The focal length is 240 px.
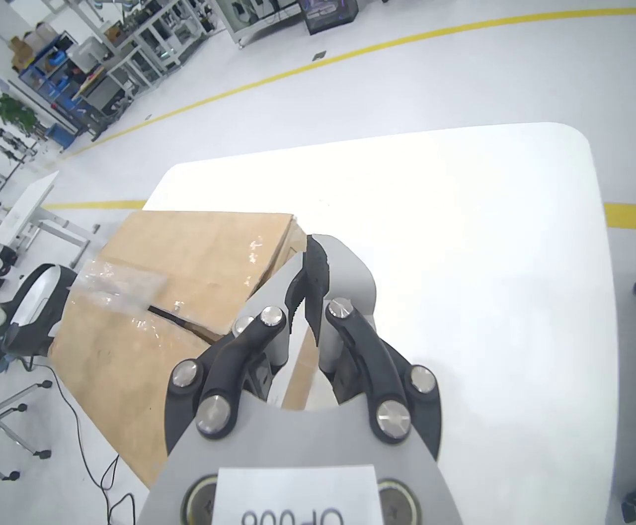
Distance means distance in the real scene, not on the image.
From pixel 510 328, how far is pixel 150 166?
3.025 m

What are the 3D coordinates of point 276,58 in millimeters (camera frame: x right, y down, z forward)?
(-338, -2044, 2362)

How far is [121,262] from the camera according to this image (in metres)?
0.304

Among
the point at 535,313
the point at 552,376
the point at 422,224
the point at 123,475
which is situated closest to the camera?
the point at 552,376

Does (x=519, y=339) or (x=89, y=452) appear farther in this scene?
(x=89, y=452)

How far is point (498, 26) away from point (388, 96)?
34.72 inches

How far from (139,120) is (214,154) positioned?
2.477 m

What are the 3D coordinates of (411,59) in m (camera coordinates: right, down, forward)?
(0.694, -1.329, 1.509)

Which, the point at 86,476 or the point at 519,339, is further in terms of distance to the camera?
the point at 86,476

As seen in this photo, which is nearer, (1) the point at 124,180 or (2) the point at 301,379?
(2) the point at 301,379

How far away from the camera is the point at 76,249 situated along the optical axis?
2.146m

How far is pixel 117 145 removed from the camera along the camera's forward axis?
10.744 feet

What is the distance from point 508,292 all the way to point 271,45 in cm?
344.2

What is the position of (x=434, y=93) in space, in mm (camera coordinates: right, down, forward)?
(724, -941, 1301)

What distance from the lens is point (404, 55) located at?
155.9 cm

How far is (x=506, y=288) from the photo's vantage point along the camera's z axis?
0.847ft

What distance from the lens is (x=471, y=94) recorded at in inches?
47.06

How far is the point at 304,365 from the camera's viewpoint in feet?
0.885

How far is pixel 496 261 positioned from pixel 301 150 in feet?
1.380

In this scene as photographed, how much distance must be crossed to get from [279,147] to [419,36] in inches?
52.15

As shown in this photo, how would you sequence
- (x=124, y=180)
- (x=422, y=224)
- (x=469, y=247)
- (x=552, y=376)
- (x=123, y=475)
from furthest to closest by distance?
(x=124, y=180) > (x=123, y=475) > (x=422, y=224) > (x=469, y=247) > (x=552, y=376)

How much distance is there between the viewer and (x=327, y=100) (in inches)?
65.88

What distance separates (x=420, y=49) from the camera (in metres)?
1.525
